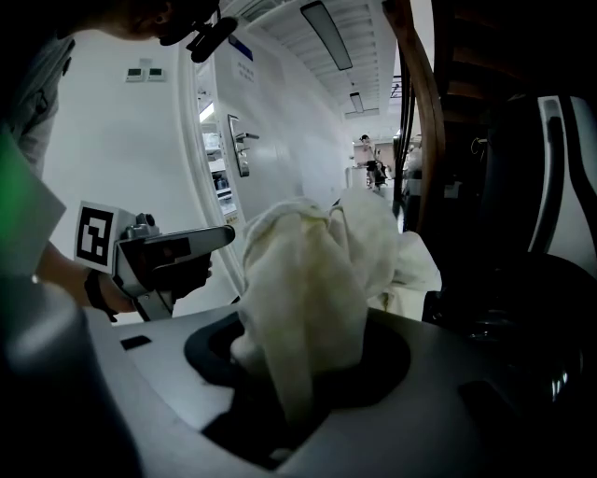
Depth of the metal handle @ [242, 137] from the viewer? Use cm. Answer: 60.5 cm
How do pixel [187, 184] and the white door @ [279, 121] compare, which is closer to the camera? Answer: Pixel [187, 184]
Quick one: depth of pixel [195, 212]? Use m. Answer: 0.635 m
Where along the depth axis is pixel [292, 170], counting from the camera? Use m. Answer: 1.296 m
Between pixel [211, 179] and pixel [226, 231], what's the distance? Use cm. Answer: 71.1 cm
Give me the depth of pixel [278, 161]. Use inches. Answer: 41.2 in
